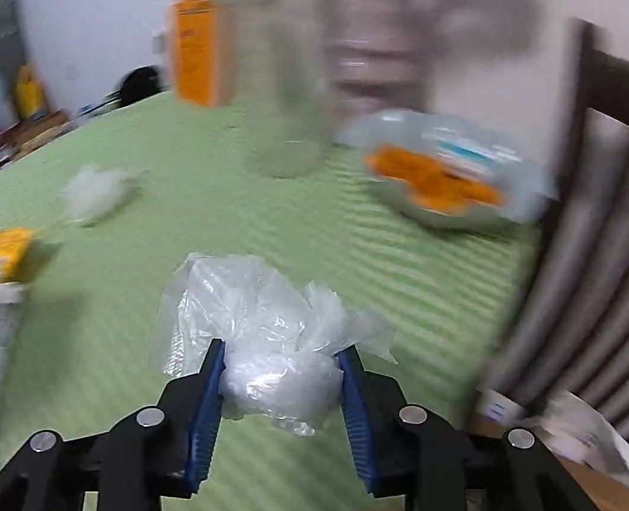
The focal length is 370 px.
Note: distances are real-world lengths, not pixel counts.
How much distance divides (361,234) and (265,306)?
23.2 cm

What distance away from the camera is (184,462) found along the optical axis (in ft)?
0.214

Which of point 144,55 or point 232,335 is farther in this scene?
point 144,55

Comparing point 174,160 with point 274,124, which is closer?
point 274,124

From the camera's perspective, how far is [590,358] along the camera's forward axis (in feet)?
1.264

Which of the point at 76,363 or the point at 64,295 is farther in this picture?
the point at 64,295

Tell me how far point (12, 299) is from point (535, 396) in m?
0.680

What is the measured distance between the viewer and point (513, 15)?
1.149 feet

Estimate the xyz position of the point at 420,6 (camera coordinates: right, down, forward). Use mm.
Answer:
(160, -355, 423)

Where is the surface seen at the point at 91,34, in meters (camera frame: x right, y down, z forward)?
(-0.858, -0.880, 1.055)

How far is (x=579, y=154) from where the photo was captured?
0.289 meters

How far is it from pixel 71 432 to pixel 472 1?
626 mm

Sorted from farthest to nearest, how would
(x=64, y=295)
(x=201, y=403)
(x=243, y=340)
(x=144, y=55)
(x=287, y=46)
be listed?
(x=144, y=55) > (x=287, y=46) > (x=64, y=295) > (x=243, y=340) > (x=201, y=403)

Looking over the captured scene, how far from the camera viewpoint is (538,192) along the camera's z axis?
299mm

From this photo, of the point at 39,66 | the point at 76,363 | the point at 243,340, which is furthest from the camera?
the point at 39,66

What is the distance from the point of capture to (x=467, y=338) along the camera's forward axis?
24.3 cm

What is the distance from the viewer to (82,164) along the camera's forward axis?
1.539ft

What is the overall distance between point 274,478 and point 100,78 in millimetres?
1558

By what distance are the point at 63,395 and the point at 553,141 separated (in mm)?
607

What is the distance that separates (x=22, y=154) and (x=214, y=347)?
2.128m

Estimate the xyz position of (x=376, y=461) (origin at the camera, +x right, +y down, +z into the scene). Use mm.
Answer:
(14, 44, 69)

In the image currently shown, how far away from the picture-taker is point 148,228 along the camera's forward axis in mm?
349

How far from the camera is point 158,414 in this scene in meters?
0.074
